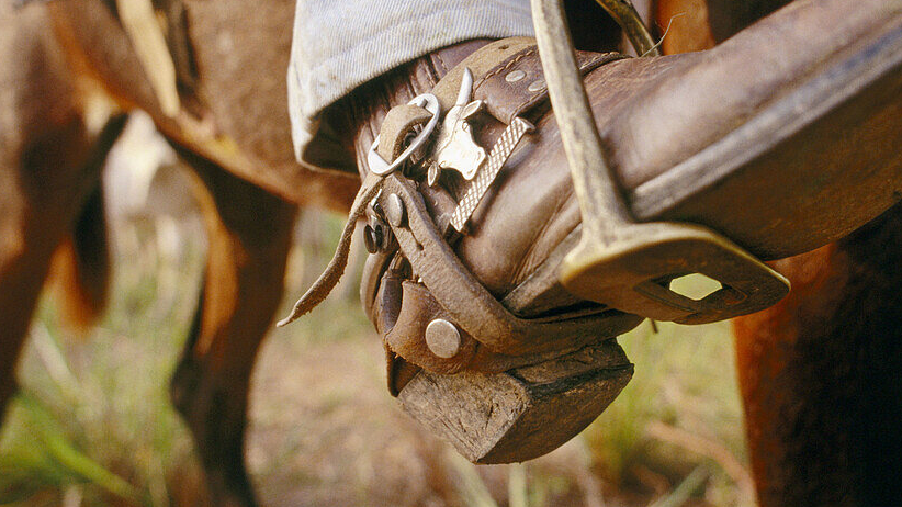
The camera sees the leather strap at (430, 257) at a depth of 31 centimeters.
